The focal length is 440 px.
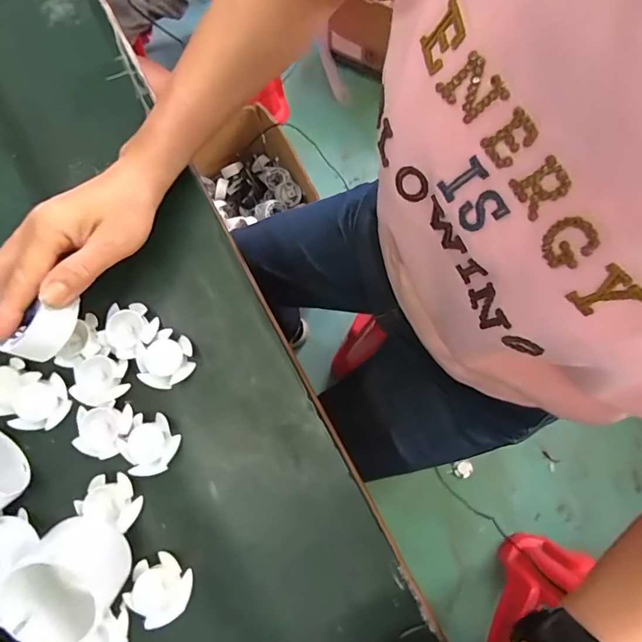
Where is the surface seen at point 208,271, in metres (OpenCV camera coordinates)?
(-0.088, -0.039, 0.347)

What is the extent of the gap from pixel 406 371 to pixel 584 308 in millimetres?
326

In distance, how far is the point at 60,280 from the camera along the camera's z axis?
0.924ft

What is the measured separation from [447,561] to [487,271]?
0.874 m

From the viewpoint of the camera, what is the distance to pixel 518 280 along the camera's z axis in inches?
8.75

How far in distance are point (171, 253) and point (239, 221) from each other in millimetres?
635

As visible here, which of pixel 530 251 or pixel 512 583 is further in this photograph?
pixel 512 583

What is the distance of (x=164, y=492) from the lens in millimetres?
313

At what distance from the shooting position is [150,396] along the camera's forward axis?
32.3 cm

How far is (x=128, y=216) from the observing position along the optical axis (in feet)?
0.991

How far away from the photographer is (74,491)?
31.0 centimetres

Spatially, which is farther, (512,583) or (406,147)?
(512,583)

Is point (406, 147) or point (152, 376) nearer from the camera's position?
point (406, 147)

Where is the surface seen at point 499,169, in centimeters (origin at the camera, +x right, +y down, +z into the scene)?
(8.6, -7.3, 21.5)

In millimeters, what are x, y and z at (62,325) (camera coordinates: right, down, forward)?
(-169, 3, 290)

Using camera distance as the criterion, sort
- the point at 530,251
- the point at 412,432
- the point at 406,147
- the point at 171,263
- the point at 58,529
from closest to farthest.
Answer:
1. the point at 530,251
2. the point at 406,147
3. the point at 58,529
4. the point at 171,263
5. the point at 412,432

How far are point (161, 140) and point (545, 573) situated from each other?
0.943 meters

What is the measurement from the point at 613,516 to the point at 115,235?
42.11 inches

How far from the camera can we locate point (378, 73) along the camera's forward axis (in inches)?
44.98

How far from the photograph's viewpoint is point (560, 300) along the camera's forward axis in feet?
0.679

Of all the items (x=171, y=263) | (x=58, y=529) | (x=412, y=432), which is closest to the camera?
(x=58, y=529)

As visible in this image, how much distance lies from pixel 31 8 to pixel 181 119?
22.6cm

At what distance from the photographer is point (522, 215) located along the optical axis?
0.700ft
